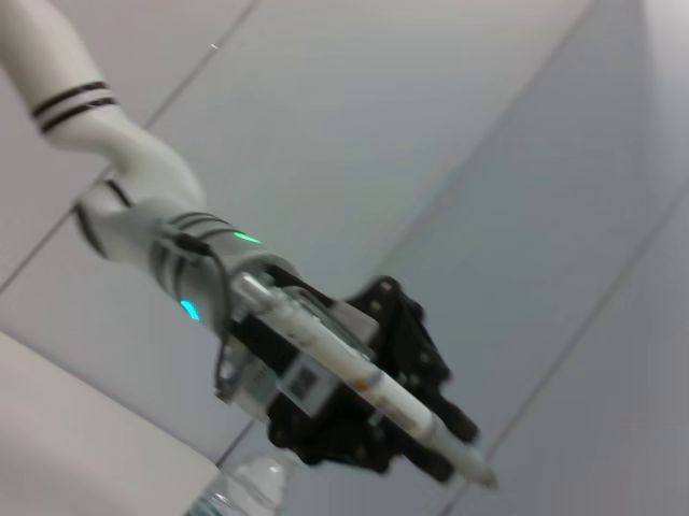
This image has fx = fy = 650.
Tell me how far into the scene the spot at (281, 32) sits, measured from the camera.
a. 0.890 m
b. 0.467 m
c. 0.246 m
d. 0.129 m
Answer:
a
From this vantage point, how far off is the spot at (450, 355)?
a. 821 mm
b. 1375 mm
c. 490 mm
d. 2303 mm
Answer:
a
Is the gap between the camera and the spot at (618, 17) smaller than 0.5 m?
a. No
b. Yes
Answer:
a
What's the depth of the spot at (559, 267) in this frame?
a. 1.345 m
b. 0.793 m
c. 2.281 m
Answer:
b
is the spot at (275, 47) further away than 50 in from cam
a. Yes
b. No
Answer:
b
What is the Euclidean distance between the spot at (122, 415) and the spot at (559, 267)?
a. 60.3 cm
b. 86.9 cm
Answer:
a
